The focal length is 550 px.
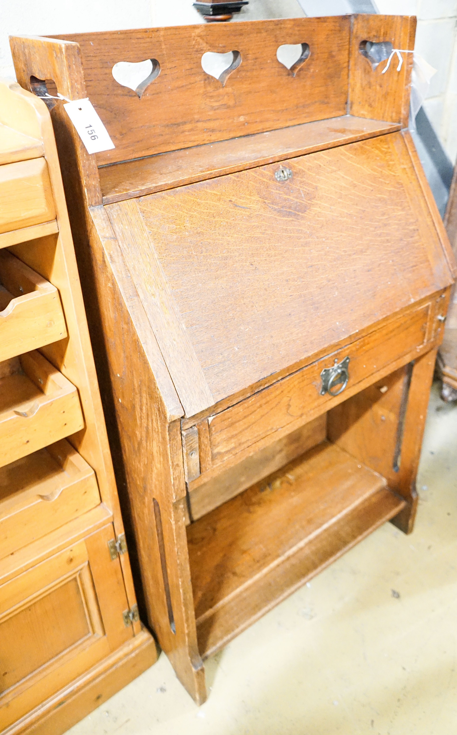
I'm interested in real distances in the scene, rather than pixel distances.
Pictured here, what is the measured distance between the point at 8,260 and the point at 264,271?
0.53m

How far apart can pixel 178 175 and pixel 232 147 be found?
0.80ft

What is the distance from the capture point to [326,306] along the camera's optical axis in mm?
1173

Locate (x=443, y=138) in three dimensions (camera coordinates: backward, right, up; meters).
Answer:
(-2.29, 0.89, 0.95)

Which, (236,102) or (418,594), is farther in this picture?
(418,594)

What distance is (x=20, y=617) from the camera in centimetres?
118

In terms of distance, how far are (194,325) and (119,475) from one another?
50 cm

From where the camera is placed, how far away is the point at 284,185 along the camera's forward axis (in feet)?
3.90

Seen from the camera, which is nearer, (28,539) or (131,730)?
(28,539)

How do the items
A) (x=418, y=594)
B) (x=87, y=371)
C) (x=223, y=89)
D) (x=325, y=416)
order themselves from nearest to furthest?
(x=87, y=371)
(x=223, y=89)
(x=418, y=594)
(x=325, y=416)

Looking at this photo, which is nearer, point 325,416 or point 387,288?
point 387,288

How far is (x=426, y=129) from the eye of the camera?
2.20 metres

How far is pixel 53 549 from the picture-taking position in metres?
1.16

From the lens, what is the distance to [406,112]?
4.56 ft

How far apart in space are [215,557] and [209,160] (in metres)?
1.12

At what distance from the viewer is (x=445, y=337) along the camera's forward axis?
2.19 m

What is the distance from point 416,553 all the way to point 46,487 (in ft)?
4.08

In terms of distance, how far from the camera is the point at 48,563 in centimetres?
116

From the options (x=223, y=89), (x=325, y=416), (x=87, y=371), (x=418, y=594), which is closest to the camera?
(x=87, y=371)

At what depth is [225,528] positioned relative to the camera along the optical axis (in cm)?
175

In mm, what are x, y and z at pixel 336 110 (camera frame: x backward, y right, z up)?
(-1481, 292, 692)

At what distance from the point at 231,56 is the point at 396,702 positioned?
1760 mm

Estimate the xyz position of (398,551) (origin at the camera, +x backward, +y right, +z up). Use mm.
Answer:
(-1822, 564, -610)
